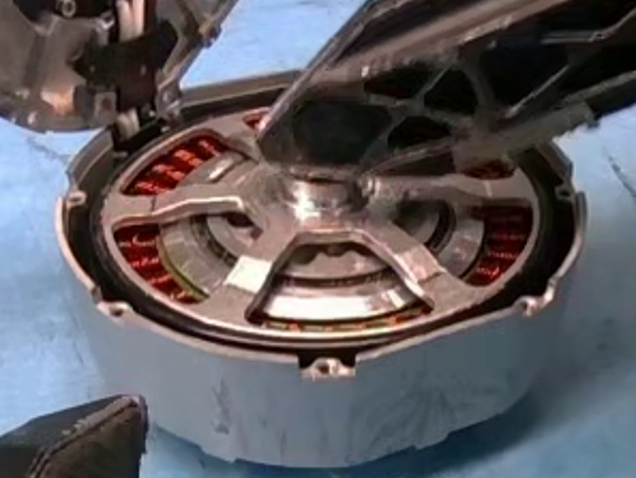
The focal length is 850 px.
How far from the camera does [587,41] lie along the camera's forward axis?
0.125 metres

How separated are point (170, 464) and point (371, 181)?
0.059m

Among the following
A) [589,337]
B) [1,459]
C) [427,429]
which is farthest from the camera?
[589,337]

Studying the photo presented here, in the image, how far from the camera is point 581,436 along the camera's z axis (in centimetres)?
14.4

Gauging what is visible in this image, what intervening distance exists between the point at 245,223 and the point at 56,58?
0.041m

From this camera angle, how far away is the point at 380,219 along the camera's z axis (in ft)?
0.470

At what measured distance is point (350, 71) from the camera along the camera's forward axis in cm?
13.2

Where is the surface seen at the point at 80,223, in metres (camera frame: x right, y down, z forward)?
(-0.040, -0.002, 0.145)

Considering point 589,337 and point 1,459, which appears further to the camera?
point 589,337

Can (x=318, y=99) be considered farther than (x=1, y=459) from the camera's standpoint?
Yes

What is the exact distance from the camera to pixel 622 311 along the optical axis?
0.566ft

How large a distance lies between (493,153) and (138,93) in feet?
0.216

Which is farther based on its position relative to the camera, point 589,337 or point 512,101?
point 589,337

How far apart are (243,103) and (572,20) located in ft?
0.252

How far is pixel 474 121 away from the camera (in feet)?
0.445

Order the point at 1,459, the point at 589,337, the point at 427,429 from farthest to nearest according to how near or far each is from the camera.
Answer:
the point at 589,337 > the point at 427,429 > the point at 1,459

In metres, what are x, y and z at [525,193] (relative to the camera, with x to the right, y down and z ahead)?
(0.036, -0.008, 0.148)

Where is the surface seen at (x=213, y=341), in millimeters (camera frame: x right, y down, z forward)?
(-15, 15, 122)

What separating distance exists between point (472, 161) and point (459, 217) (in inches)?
0.40

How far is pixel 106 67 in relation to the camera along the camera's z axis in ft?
0.501

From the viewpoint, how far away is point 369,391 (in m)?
0.120

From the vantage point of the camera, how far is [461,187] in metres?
0.149

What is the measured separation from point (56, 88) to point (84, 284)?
0.129ft
